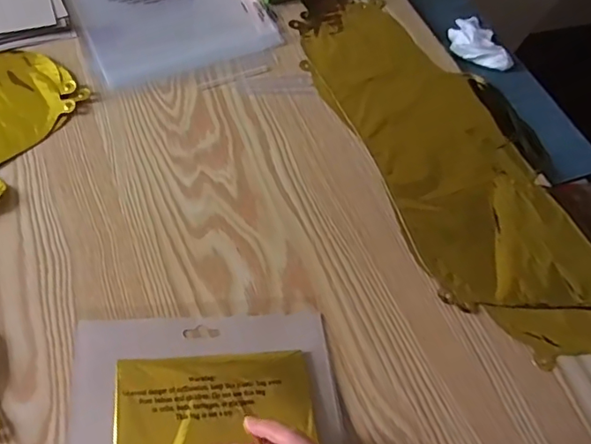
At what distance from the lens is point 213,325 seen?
1.355 ft

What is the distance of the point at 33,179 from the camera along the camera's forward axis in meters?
0.431

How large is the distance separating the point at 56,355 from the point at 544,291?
1.338ft

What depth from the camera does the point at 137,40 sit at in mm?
538

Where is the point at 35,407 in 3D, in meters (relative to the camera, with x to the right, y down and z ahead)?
(-0.188, 0.134, 0.356)

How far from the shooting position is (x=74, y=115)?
470 mm

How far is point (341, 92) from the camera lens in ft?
1.825

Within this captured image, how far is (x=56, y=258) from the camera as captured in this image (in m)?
0.406

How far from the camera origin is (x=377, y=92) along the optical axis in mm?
565

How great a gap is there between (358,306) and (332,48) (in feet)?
0.975

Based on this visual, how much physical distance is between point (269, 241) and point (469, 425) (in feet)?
0.661

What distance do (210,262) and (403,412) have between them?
0.184 meters

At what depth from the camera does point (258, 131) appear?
1.667 ft

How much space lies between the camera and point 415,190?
520 millimetres

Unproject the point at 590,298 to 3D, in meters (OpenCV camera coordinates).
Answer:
(0.247, 0.063, 0.507)

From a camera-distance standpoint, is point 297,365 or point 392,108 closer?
point 297,365

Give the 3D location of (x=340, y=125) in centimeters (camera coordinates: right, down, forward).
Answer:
(4.3, -9.9, 53.3)

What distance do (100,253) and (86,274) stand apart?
21 millimetres

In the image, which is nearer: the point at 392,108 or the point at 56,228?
the point at 56,228

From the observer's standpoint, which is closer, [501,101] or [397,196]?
[397,196]

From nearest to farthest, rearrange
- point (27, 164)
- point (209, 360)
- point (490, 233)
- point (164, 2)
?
point (209, 360), point (27, 164), point (490, 233), point (164, 2)

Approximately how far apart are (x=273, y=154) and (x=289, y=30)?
17.8 centimetres

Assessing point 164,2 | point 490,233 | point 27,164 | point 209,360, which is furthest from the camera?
point 164,2
